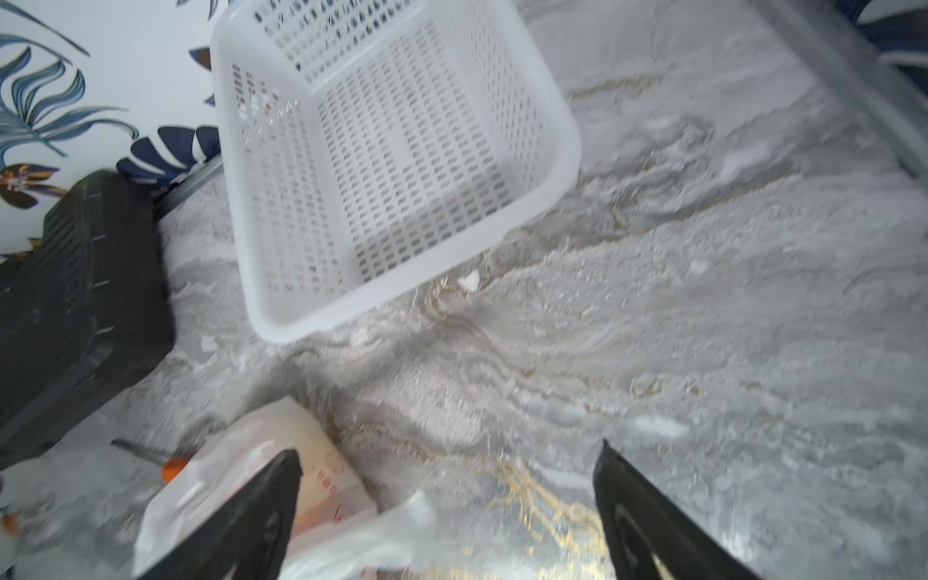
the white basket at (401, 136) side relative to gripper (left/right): Left.
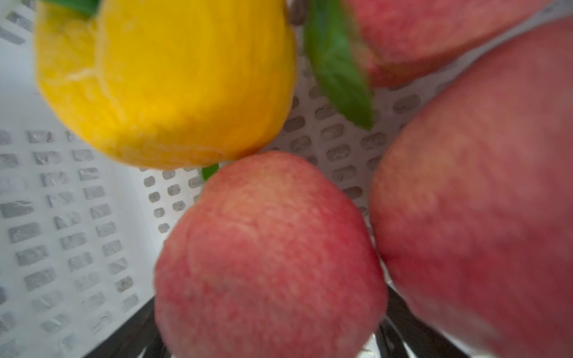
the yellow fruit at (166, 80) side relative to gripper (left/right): Left.
